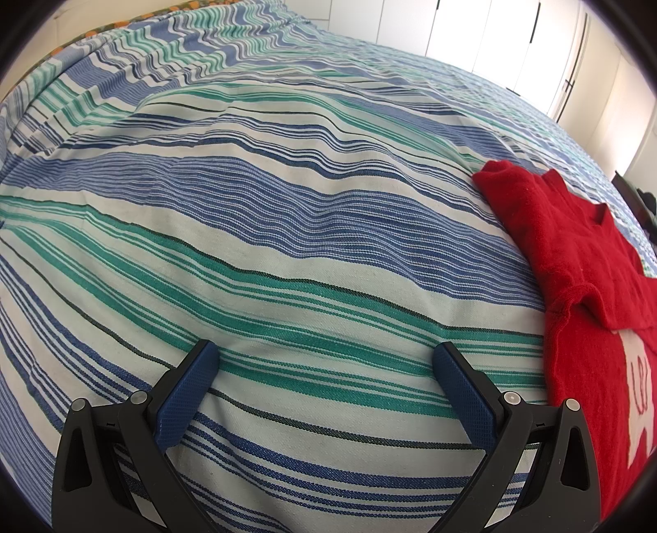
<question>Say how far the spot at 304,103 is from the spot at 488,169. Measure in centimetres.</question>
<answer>16.3 cm</answer>
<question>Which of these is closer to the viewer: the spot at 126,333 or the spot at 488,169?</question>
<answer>the spot at 126,333</answer>
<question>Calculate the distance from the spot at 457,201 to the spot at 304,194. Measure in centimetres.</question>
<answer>I'd say 9.9 cm.</answer>
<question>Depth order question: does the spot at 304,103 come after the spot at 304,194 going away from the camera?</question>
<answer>yep</answer>
